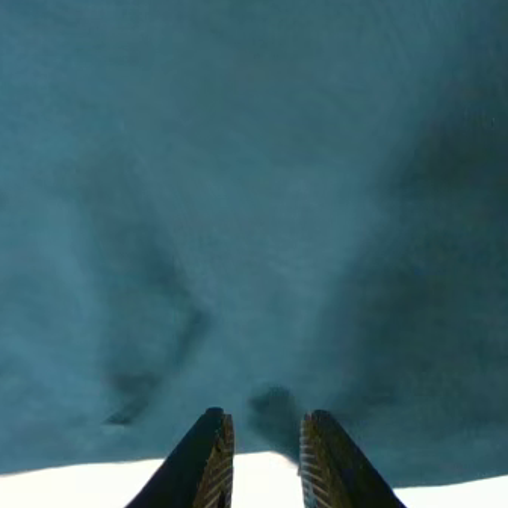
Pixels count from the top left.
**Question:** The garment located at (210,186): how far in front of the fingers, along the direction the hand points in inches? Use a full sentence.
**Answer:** Along the tool axis, the garment located at (210,186) sits beyond the tool tip by 5.1 inches.

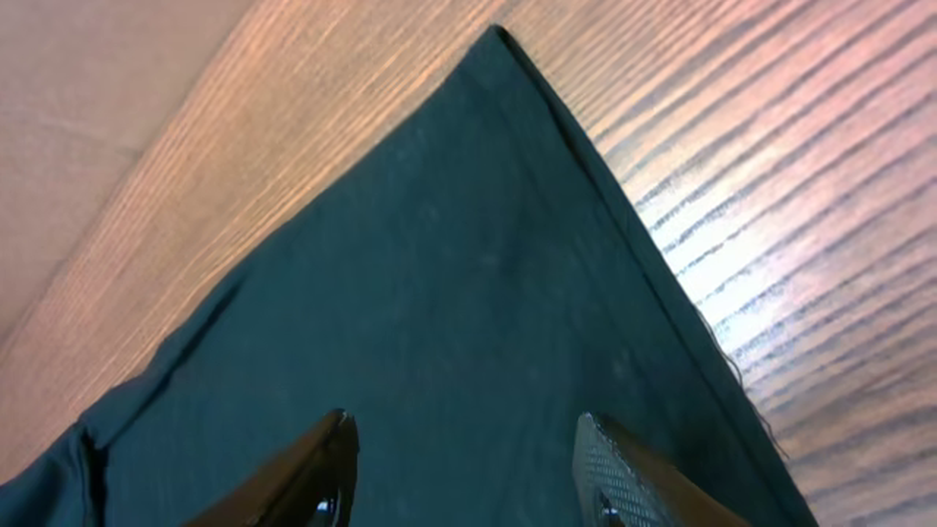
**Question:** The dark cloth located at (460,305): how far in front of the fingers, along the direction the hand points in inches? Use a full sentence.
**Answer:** Along the tool axis, the dark cloth located at (460,305) sits beyond the tool tip by 4.4 inches.

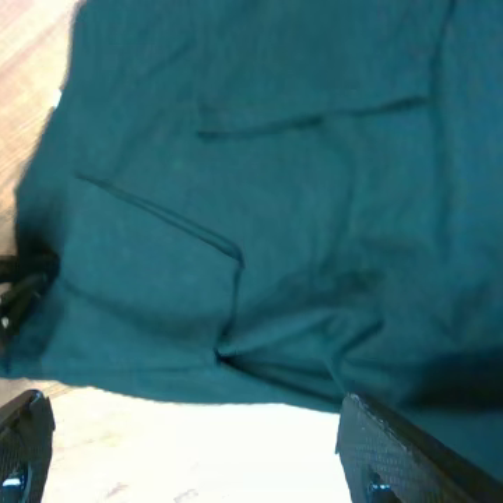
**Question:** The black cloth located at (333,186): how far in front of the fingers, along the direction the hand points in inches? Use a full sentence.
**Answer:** Along the tool axis, the black cloth located at (333,186) sits beyond the tool tip by 8.4 inches.

